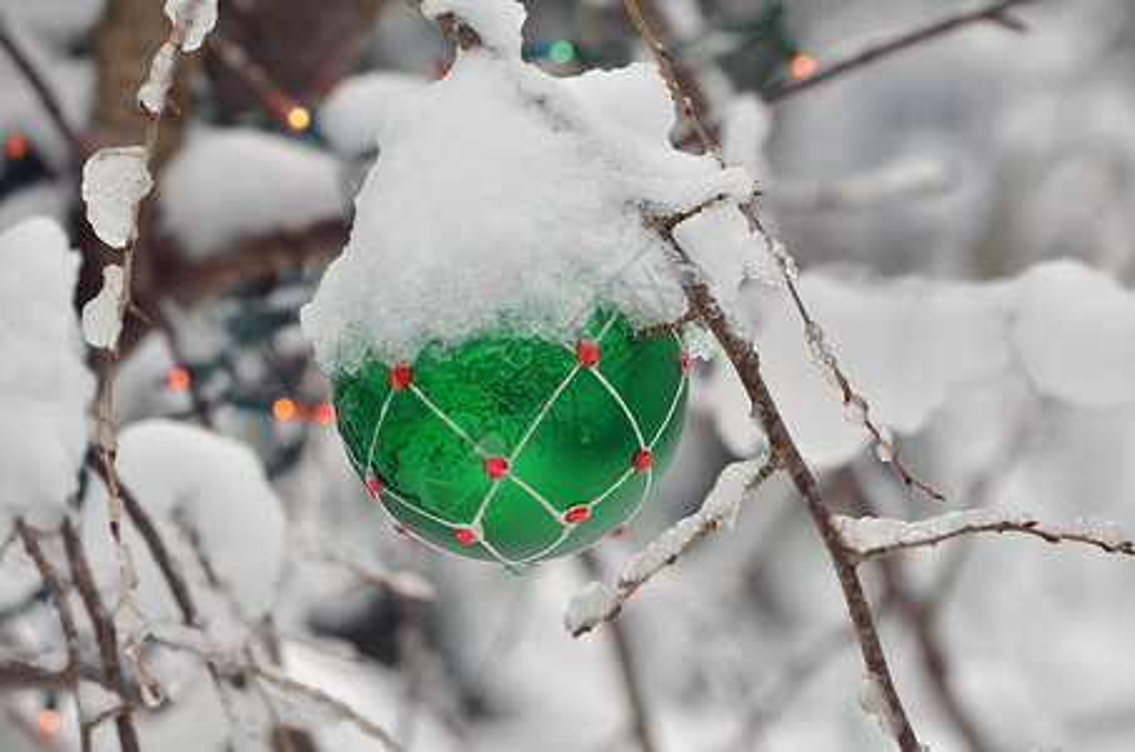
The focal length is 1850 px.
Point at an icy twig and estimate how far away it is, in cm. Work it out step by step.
Location: (667, 545)
Opposite edges: (570, 630), (770, 459)
Apparent size = sqrt((770 - 570)**2 + (630 - 459)**2) = 263 px
Actual size ~ 5.7 cm
Depth = focal length * actual size / apparent size = 1850 * 5.7 / 263 = 40.1 cm
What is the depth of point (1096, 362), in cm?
60.6
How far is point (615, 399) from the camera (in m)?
0.43
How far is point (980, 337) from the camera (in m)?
0.63
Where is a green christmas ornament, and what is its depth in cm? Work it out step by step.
Location: (517, 437)
Opposite edges: (352, 459), (682, 414)
Apparent size = sqrt((682 - 352)**2 + (459 - 414)**2) = 333 px
Actual size ~ 7.7 cm
Depth = focal length * actual size / apparent size = 1850 * 7.7 / 333 = 42.8 cm
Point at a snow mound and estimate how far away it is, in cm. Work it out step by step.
Location: (509, 214)
Opposite edges: (304, 309), (665, 139)
Apparent size = sqrt((665 - 304)**2 + (309 - 139)**2) = 399 px
Actual size ~ 9.2 cm
Depth = focal length * actual size / apparent size = 1850 * 9.2 / 399 = 42.7 cm
